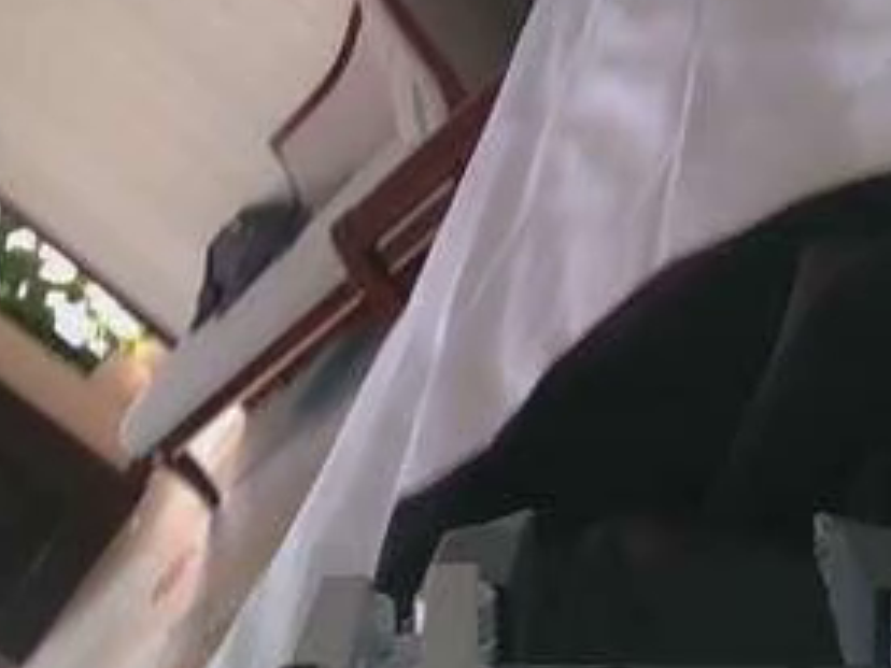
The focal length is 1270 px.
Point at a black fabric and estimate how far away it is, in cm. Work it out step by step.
Location: (256, 233)
Edge pixels: (199, 294), (294, 198)
Size in pixels = √((294 − 199)² + (294 − 198)²) = 135 px
Actual size ≈ 43.5 cm
Distance from the camera = focal length × actual size / size in pixels = 1270 × 43.5 / 135 = 409.2 cm
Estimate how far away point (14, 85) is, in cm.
406.6
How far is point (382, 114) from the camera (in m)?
3.819
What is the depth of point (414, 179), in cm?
177.0
